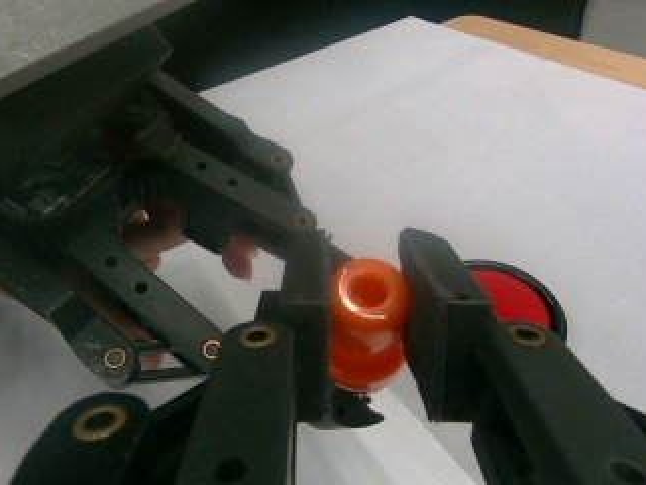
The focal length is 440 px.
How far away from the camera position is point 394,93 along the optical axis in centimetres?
40.0

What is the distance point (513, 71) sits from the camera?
0.400m

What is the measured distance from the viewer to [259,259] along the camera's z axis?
0.885 ft

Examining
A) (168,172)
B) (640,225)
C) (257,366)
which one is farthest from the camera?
(640,225)

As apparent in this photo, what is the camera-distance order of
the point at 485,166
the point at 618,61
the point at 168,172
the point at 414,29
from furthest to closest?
the point at 414,29
the point at 618,61
the point at 485,166
the point at 168,172

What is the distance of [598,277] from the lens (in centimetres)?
22.3

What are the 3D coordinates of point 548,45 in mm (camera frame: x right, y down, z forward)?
(244, -214, 471)

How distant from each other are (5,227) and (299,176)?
23.5 centimetres

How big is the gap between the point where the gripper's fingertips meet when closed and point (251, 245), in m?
0.051

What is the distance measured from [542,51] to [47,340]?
20.13 inches

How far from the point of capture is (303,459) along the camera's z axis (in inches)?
7.05

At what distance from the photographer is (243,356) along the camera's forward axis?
0.204ft

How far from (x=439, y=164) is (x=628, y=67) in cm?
25.8

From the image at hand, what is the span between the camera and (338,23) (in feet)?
1.755

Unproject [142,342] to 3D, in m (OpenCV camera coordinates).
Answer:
(-0.046, 0.025, 0.111)

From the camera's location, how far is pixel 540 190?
277 mm

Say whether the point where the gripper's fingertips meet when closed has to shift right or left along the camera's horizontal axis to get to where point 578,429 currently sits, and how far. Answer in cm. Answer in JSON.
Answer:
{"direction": "right", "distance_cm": 1.9}

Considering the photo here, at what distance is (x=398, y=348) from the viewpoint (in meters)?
0.097

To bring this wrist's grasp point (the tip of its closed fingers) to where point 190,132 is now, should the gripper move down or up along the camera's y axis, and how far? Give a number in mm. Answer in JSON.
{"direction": "up", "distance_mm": 40}

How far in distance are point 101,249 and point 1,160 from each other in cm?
3.0

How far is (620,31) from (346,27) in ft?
4.438

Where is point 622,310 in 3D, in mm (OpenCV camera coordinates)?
(143, 32, 207)

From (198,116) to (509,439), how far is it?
11.4cm

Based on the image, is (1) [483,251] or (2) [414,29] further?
(2) [414,29]

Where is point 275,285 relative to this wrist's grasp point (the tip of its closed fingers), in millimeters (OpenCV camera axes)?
(-37, 18, 140)

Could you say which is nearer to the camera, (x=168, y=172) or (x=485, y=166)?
(x=168, y=172)

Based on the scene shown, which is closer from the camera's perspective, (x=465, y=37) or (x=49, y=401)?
(x=49, y=401)
